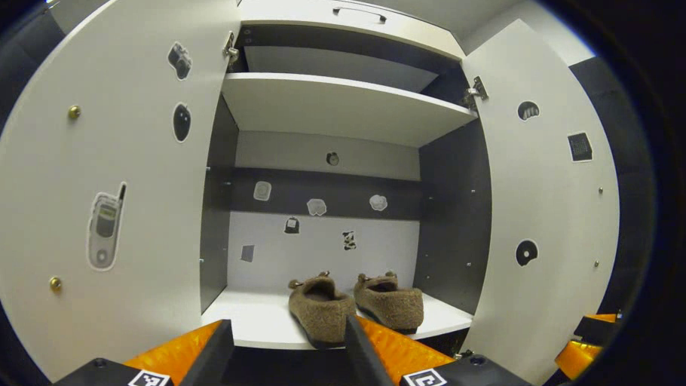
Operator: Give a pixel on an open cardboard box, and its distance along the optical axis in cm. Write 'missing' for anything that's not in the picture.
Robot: missing
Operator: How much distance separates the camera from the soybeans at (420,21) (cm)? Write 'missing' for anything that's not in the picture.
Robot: missing
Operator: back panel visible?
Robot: yes
